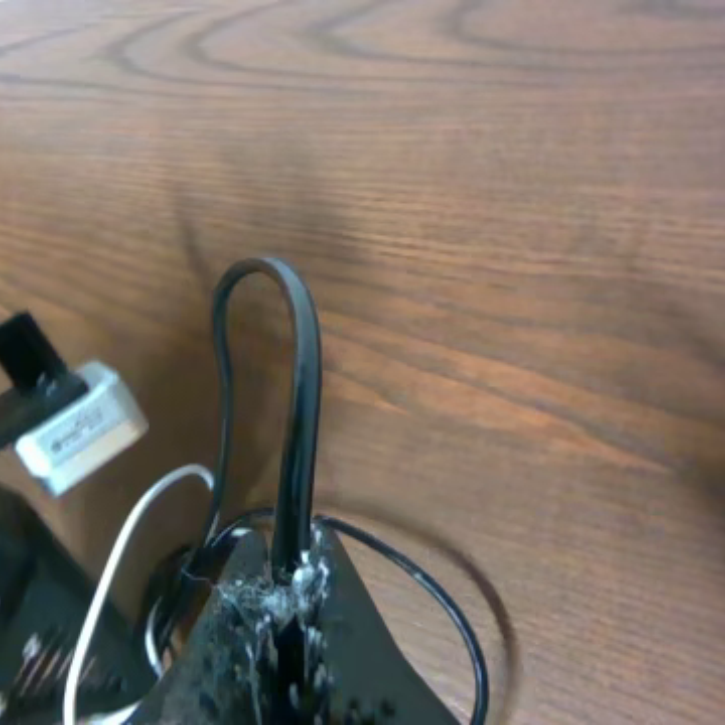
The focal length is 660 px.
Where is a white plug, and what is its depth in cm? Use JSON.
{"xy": [97, 425], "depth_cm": 22.5}
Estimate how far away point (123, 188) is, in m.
0.450
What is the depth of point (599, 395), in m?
0.256
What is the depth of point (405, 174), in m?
0.349
